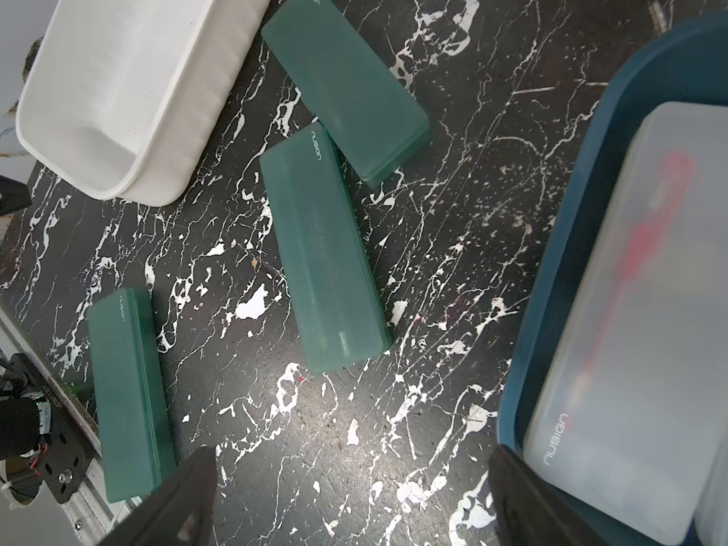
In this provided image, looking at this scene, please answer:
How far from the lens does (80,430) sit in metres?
0.37

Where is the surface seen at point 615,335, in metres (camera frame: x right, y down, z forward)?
(0.131, 0.031, 0.171)

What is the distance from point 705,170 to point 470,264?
0.13 metres

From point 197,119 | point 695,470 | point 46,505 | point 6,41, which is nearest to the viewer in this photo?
point 695,470

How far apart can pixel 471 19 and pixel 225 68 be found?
236mm

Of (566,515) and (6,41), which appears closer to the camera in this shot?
(566,515)

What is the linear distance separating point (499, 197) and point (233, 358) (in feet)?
0.90

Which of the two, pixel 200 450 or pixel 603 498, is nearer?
pixel 200 450

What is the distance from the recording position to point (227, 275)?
327mm

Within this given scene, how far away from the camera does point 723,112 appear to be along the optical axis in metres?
0.16

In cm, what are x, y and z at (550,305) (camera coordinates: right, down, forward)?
(9.6, 1.6, 17.0)

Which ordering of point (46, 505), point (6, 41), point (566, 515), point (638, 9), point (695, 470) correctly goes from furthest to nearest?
point (6, 41)
point (46, 505)
point (638, 9)
point (695, 470)
point (566, 515)

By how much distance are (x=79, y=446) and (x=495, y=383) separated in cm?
45.5

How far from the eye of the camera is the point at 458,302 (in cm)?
25.0

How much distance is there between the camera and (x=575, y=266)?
0.18 metres

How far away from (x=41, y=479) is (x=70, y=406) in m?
0.08

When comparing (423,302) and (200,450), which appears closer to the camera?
(200,450)

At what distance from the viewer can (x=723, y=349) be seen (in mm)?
156

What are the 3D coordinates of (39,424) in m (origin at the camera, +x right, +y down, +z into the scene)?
(-0.387, 0.168, 0.364)

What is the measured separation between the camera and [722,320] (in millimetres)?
158

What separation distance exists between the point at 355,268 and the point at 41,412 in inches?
16.97

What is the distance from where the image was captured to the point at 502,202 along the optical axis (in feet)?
0.82

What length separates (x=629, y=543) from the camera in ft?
0.52
